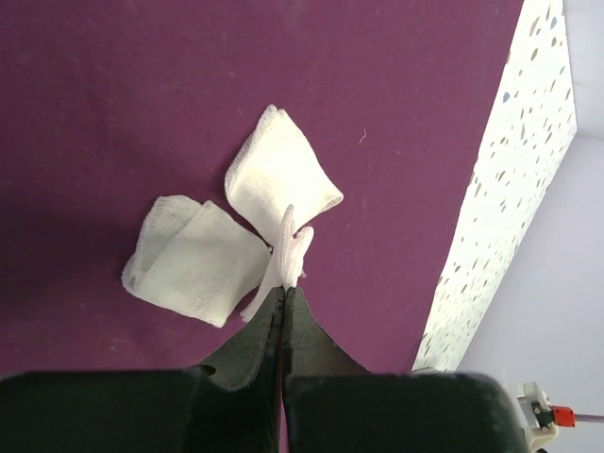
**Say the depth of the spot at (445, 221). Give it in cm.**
37.6

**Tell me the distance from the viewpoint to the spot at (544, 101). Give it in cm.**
47.9

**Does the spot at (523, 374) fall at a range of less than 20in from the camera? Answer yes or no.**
No

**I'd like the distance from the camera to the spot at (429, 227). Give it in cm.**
35.1

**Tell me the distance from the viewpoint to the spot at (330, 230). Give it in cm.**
23.3

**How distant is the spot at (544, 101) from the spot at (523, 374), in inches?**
23.0

